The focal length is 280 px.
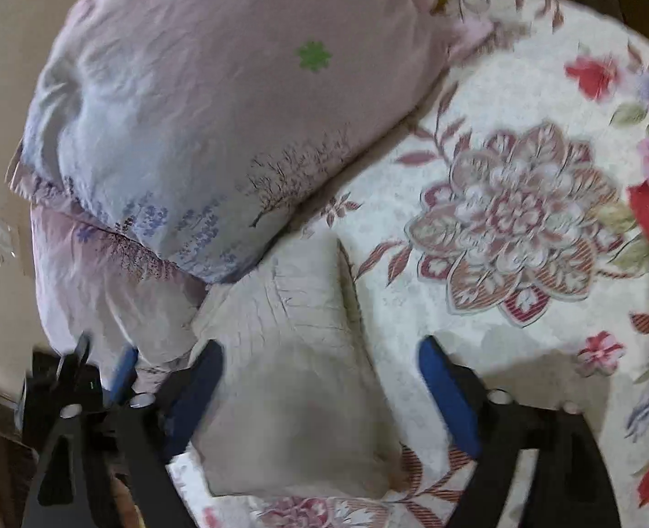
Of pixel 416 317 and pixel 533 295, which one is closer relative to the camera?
pixel 533 295

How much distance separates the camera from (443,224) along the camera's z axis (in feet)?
0.59

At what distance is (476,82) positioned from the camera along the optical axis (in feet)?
0.59

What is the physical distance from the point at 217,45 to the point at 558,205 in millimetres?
230

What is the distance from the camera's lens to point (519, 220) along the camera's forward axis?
139mm

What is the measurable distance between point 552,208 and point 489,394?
0.12 m

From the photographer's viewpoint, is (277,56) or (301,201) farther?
(301,201)

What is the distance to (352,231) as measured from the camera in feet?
0.79

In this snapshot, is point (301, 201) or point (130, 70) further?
point (301, 201)

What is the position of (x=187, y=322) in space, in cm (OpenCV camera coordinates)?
(-19.4, 8.2, 36.2)

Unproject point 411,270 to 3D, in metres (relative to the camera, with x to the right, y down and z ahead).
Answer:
(0.059, 0.005, 0.187)

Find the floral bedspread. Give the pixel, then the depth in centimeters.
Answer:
[505, 206], 14.8 centimeters

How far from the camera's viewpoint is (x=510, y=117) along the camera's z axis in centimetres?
15.3

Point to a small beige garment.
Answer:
(290, 370)

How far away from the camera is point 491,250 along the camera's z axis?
14.9 centimetres

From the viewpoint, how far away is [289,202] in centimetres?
27.6

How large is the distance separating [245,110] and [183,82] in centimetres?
5.2

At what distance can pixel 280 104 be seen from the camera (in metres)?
0.18

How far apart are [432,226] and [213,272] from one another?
0.860 ft
